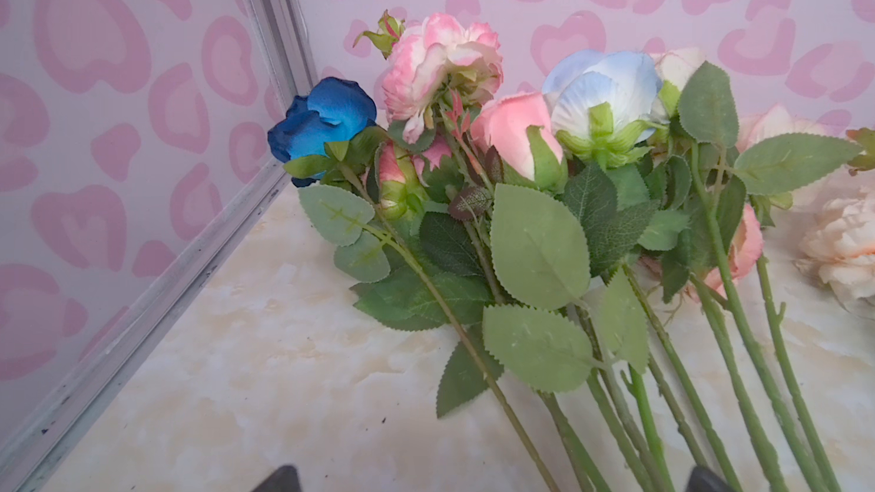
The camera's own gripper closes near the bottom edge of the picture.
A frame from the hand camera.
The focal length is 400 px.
**Which is closer to the hand's fingertips, the thin green stem near column 666, row 338 or the dark blue bloom?**
The thin green stem is nearer.

**Tell me the end-effector-frame translation to the rose near column 439, row 50.**
2.5 cm to the left, 8.8 cm up and 18.8 cm forward, gripper frame.

